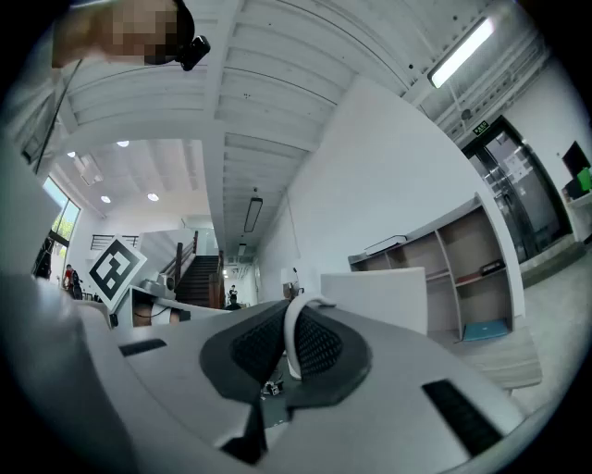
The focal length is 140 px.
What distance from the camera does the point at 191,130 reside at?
103.7 cm

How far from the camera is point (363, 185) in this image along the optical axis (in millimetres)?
1042

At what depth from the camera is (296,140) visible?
1479 mm

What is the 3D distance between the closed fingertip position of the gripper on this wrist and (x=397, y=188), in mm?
1032

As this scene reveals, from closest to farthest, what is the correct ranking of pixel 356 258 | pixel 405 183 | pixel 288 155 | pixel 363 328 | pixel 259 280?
pixel 363 328
pixel 405 183
pixel 356 258
pixel 288 155
pixel 259 280

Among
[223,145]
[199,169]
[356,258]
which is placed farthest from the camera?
[199,169]

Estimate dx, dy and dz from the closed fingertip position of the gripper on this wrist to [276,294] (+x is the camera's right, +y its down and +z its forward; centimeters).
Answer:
(-42.7, 133.4, 292.1)

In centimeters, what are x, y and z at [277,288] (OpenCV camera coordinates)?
(-40.0, 120.0, 295.9)

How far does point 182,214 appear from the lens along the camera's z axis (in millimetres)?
3552

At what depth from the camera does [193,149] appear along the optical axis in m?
2.021

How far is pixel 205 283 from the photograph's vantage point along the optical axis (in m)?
3.640

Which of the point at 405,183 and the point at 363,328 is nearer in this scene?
the point at 363,328

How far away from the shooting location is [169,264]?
296.8 cm

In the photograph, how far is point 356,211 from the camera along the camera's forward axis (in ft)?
3.675

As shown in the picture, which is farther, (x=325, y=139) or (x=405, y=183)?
(x=325, y=139)

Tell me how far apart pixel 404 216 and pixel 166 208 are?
5.039m

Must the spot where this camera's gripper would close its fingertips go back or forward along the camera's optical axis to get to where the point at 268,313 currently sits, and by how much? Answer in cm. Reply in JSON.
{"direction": "back", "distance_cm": 2.3}

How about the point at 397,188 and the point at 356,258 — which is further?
the point at 356,258

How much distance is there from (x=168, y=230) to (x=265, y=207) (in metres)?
3.074

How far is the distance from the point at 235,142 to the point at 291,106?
810mm

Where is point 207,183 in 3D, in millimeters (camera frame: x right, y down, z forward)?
(-1283, -739, 1794)

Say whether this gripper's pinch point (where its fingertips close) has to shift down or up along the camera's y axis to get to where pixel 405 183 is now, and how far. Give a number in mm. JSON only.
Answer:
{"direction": "up", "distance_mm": 376}

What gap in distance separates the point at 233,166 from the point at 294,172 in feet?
3.178

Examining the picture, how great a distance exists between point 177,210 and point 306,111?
4176 millimetres

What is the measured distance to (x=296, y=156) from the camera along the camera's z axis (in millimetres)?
1928

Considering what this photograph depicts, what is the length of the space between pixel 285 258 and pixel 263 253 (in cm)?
168.5

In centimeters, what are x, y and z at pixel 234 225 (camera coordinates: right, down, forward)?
(-151.4, -21.8, 332.7)
